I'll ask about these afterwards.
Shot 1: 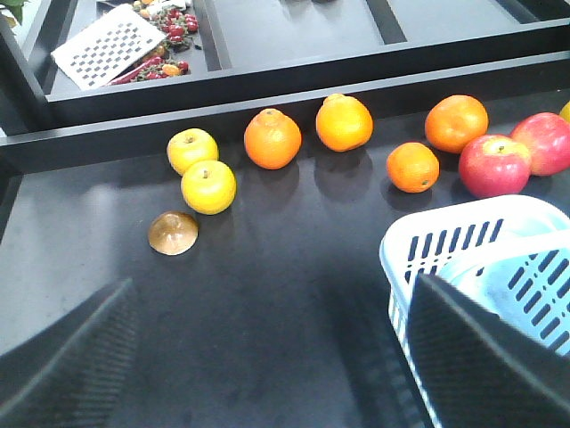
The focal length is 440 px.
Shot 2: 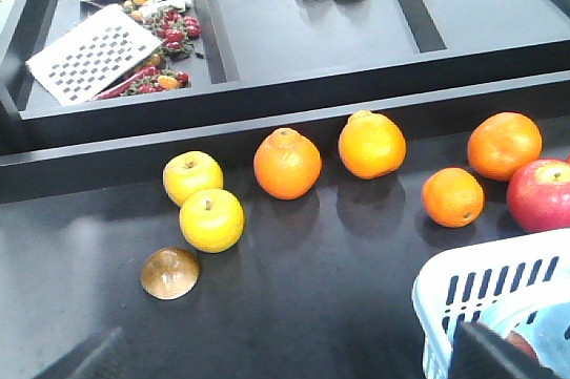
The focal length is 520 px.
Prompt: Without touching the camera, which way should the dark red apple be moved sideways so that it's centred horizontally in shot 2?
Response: left

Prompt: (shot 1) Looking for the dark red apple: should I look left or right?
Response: right

